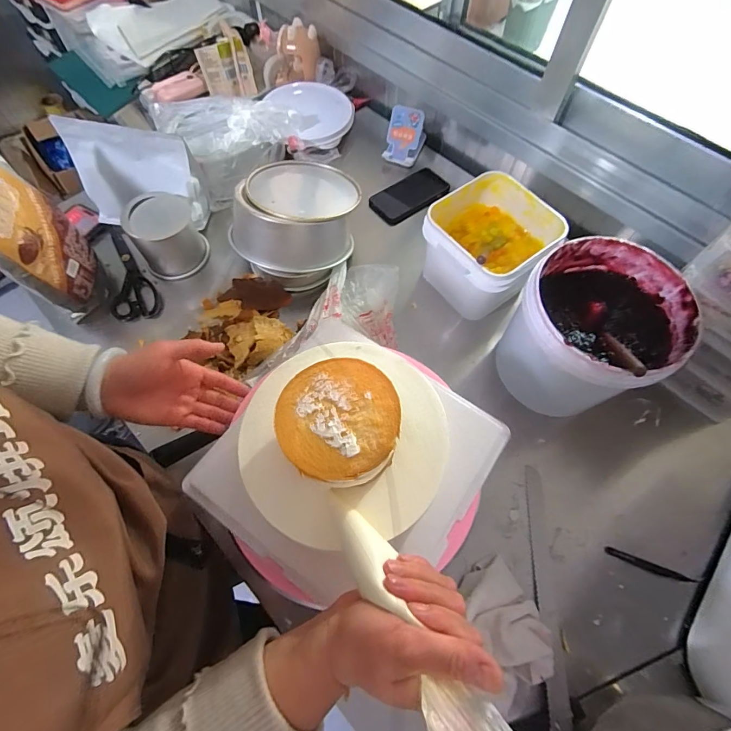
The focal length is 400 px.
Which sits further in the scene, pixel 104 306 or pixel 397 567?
pixel 104 306

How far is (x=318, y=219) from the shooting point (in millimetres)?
603

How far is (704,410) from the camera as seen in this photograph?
0.627 m

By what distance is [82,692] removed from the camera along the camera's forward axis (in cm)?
22.9

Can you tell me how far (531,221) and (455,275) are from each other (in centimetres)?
14.5

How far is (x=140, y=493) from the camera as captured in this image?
354mm

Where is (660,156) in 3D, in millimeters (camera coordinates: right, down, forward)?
(457, -324, 624)

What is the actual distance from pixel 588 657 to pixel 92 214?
104.1cm

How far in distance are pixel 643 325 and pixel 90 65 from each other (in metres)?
1.396

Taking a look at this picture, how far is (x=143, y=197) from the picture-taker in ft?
2.129

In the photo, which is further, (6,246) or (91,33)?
(91,33)

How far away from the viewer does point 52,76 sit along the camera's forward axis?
1.400 metres

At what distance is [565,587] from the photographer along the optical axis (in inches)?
20.23

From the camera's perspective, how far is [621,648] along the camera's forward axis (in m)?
0.493

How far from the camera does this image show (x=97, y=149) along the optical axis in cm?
64.0

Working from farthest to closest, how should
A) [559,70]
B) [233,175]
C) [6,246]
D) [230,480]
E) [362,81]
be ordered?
[362,81], [233,175], [559,70], [6,246], [230,480]

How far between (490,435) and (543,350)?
0.431ft

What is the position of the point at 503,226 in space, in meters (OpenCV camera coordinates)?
(0.234, -0.235, 0.682)

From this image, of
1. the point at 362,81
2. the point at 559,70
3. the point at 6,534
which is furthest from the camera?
the point at 362,81

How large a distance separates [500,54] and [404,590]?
0.800m

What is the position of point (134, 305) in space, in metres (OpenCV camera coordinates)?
(-0.391, -0.102, 0.681)

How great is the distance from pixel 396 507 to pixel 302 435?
11.7cm
